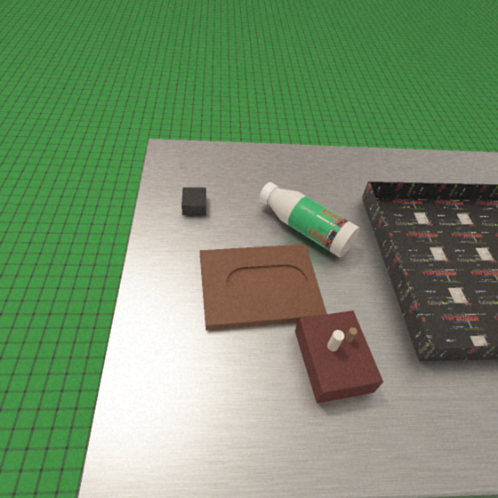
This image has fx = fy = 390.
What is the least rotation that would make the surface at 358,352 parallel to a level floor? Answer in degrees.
0
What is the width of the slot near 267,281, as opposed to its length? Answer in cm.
4.9
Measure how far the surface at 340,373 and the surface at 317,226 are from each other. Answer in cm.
19.2
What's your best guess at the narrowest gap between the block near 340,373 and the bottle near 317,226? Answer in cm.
8.8
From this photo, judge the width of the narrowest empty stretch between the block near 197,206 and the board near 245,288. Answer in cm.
7.1
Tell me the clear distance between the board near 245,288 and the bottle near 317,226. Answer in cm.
1.0
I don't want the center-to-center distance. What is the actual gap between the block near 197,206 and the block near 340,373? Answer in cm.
20.8
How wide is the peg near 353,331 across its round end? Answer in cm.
0.8
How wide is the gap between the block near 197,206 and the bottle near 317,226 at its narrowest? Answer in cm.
7.4
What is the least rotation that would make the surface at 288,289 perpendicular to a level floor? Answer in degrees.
90
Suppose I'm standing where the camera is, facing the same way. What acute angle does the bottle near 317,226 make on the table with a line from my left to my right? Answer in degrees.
40
